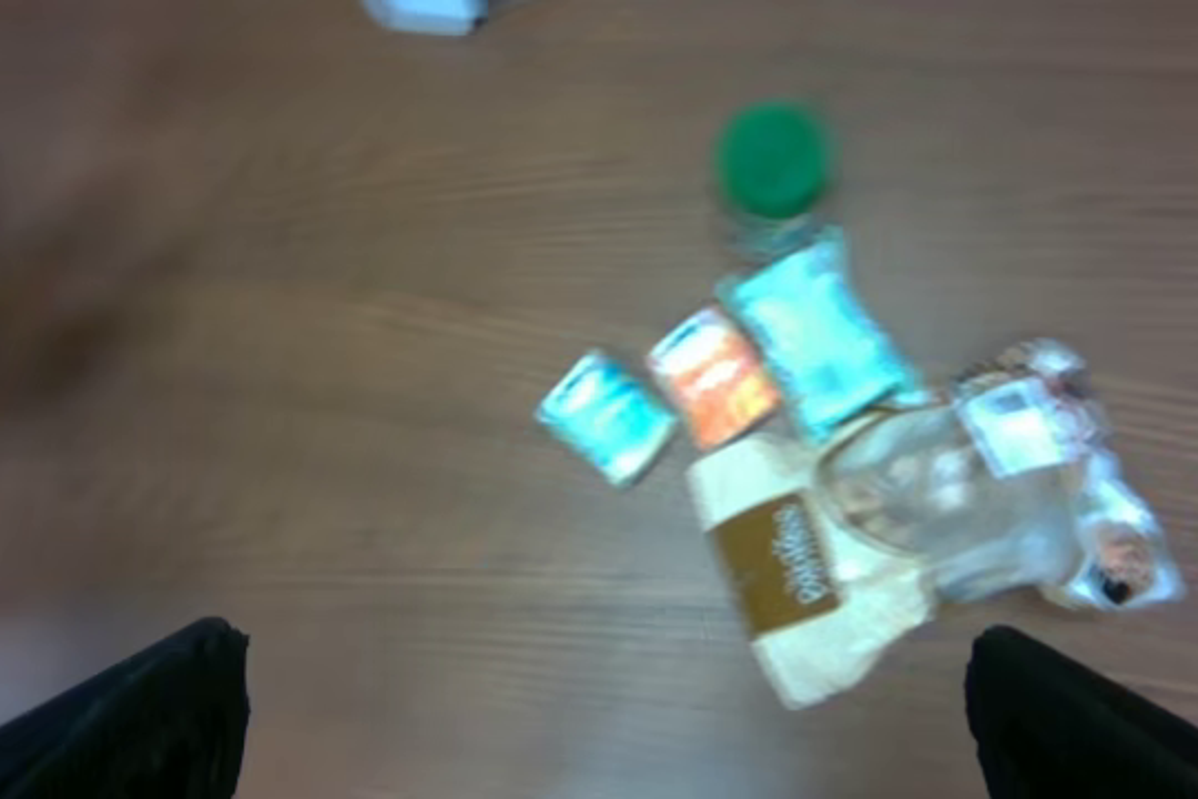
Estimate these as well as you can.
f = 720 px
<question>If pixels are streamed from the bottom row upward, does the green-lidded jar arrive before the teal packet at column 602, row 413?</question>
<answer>no</answer>
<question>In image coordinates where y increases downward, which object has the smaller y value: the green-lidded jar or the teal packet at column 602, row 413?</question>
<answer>the green-lidded jar</answer>
